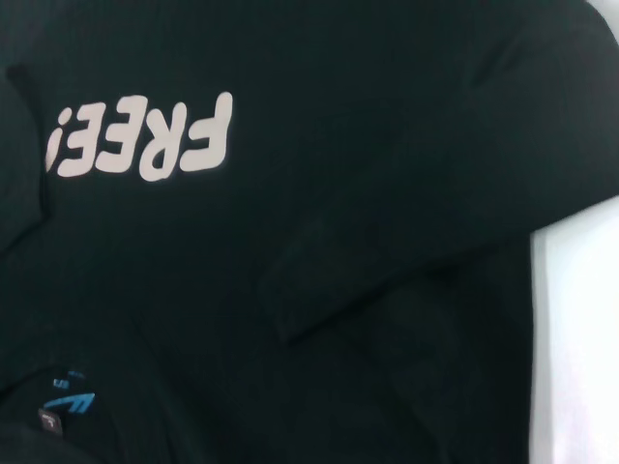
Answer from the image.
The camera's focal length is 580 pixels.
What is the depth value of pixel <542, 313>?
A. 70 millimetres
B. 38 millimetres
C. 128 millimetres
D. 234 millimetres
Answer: D
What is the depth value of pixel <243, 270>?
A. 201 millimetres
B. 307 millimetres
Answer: B
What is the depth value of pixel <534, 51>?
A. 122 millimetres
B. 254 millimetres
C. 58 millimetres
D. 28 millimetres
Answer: B
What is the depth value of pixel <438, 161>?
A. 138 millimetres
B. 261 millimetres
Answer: B
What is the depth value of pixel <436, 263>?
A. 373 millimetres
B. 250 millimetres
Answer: B
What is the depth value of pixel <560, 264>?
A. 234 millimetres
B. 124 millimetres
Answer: A
